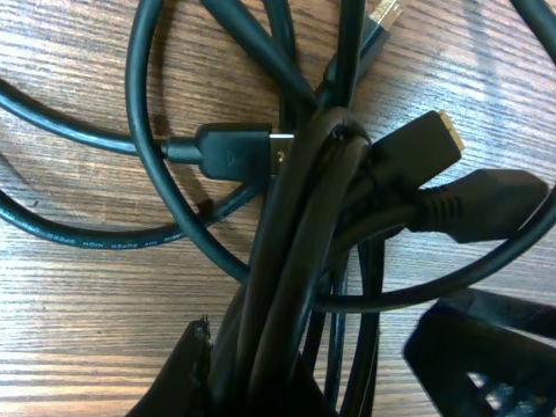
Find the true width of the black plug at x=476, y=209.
Roughly 1.8 cm.
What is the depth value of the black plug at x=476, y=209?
Close to 9.3 cm.
